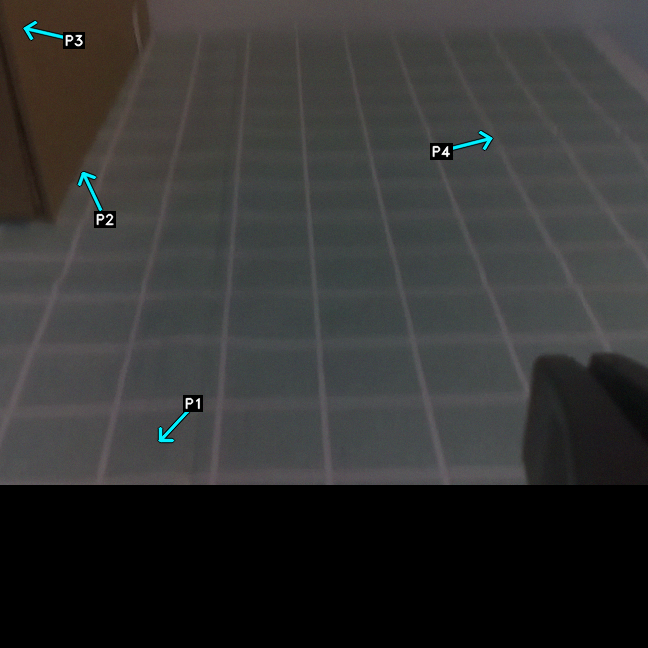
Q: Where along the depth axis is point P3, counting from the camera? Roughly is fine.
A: Approximately 42 centimetres.
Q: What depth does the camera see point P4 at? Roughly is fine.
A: Approximately 56 centimetres.
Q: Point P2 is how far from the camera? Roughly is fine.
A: Approximately 51 centimetres.
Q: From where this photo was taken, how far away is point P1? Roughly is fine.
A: Approximately 32 centimetres.
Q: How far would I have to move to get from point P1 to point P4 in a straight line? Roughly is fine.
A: Approximately 36 centimetres.
